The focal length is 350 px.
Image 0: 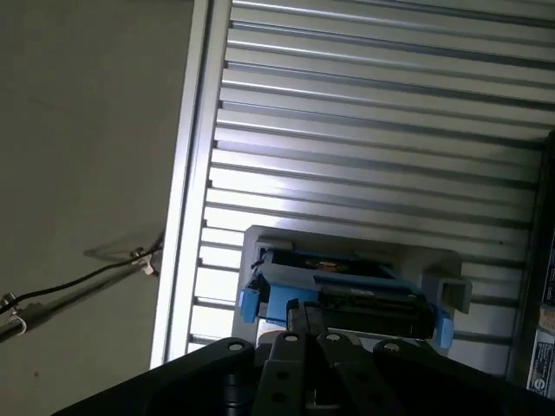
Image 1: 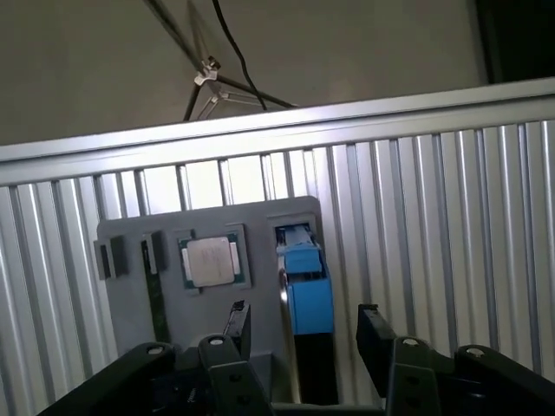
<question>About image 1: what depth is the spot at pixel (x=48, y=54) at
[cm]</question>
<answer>111.3 cm.</answer>
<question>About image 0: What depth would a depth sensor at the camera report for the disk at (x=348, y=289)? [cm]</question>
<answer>20.3 cm.</answer>
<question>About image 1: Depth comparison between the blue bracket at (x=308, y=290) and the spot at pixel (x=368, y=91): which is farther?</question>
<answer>The spot at pixel (x=368, y=91).</answer>
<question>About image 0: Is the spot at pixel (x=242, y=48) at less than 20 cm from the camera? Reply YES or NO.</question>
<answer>NO.</answer>
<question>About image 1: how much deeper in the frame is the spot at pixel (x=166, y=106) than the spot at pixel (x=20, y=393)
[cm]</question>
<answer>78.7 cm.</answer>
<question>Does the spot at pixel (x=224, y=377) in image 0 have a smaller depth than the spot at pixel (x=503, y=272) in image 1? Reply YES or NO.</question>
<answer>YES.</answer>
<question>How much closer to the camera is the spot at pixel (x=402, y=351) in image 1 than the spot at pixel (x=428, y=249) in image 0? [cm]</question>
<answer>22.9 cm.</answer>
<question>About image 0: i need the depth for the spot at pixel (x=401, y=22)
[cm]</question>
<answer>33.1 cm.</answer>
